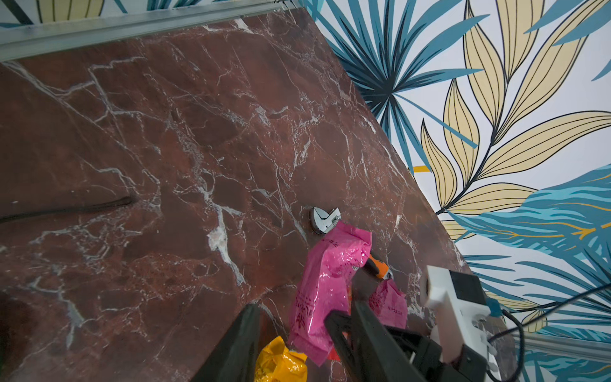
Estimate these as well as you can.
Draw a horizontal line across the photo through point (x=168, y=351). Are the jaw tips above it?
yes
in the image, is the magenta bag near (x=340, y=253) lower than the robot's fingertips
no
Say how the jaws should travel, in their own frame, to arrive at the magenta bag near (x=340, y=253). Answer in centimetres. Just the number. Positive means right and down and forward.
[3, 5, 9]
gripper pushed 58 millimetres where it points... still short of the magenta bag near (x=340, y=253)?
yes
